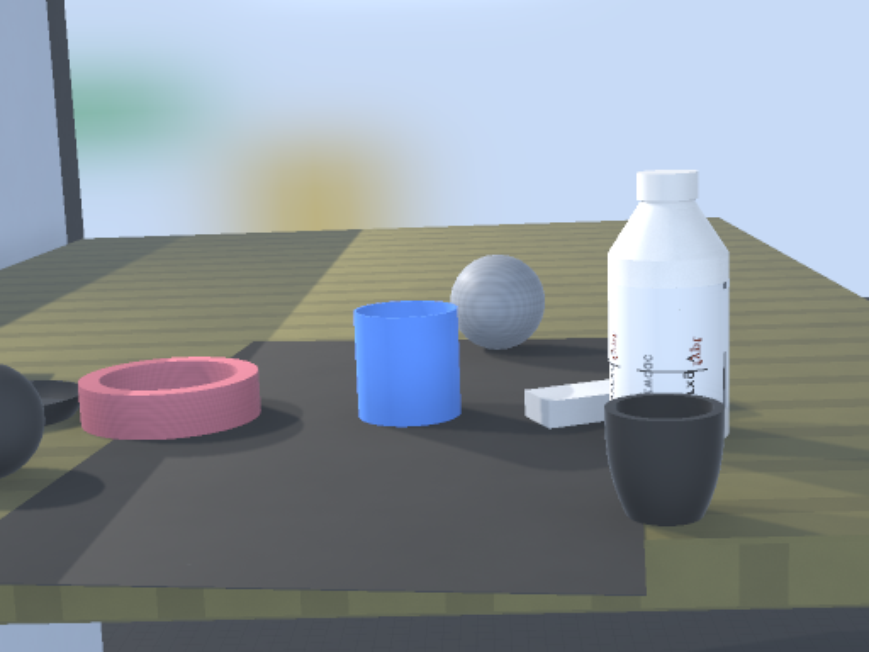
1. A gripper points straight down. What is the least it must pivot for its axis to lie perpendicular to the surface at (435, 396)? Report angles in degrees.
90
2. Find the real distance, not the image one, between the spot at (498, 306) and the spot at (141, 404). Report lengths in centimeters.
26.3
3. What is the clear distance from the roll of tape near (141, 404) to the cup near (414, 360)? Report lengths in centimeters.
5.7
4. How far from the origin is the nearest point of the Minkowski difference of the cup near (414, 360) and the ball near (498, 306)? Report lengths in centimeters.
12.2
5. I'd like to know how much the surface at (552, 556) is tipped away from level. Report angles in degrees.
0
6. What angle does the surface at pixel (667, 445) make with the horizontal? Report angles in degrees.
88
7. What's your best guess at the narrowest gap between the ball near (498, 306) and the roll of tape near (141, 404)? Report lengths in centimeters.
16.8
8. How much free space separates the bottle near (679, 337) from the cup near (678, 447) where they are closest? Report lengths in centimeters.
7.6
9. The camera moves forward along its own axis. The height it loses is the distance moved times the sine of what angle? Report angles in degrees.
10
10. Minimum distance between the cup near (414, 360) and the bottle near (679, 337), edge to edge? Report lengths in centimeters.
8.6
